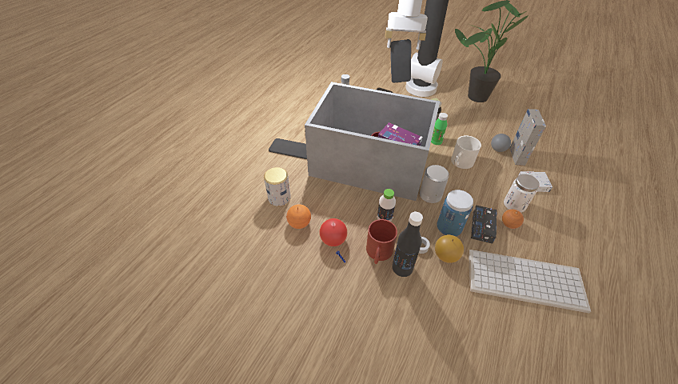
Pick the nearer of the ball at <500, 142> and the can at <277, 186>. the can
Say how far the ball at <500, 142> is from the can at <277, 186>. around 2.7 ft
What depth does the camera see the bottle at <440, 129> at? around 4.4 ft
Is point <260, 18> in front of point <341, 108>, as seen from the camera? nope
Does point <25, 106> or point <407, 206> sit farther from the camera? point <25, 106>
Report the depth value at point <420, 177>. around 3.7 ft
